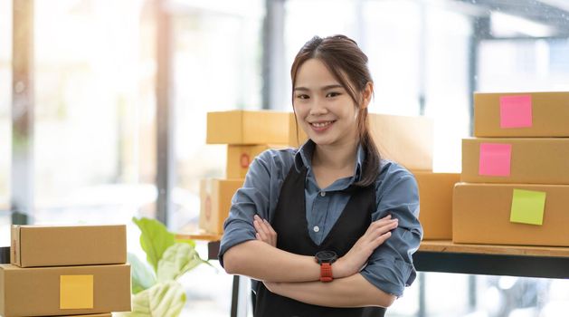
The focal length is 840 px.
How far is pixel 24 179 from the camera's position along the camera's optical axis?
361cm

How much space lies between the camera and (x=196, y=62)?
446 centimetres

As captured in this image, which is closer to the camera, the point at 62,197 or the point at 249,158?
the point at 249,158

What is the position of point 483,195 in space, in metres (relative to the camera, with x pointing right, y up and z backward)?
(0.65, -0.12, -2.74)

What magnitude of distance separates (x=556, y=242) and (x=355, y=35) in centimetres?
186

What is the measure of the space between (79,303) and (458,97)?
2.09 m

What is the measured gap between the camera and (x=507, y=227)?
8.95ft

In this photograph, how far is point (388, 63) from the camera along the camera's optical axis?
4137mm

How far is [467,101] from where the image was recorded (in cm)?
392

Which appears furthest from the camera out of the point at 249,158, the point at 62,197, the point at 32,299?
the point at 62,197

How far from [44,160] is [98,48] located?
2.06ft

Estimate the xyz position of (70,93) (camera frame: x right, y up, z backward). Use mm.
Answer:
(-989, 298, -3875)

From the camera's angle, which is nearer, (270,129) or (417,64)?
(270,129)

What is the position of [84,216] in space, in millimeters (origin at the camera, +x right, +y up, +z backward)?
(-946, -276, -3975)

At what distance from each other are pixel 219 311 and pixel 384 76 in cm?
151

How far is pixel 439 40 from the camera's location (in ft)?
13.1

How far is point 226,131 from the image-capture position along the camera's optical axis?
10.8ft

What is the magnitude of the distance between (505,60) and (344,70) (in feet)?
6.83

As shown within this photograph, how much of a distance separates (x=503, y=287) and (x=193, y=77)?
1.91m

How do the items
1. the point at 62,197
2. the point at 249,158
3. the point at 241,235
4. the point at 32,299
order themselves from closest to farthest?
the point at 241,235, the point at 32,299, the point at 249,158, the point at 62,197

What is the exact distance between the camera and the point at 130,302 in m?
2.74

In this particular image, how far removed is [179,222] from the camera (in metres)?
4.41

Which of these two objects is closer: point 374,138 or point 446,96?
point 374,138
